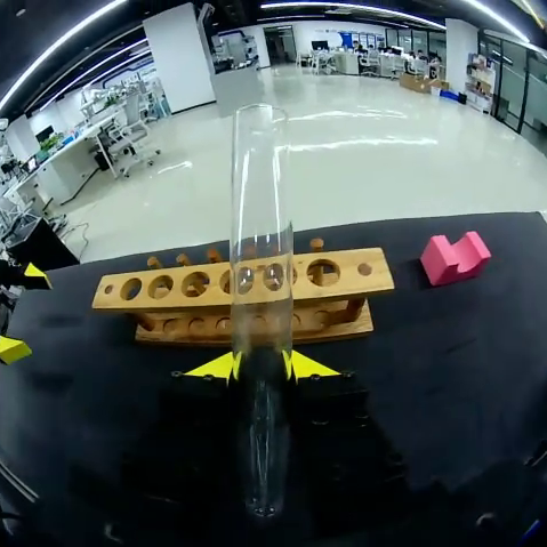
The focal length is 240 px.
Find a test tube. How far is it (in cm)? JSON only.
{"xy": [263, 223], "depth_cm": 10.8}
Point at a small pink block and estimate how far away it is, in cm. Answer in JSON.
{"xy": [448, 263], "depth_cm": 19.5}
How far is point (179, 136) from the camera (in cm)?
289.8
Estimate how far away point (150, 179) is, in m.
2.19
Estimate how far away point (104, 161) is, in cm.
269.9
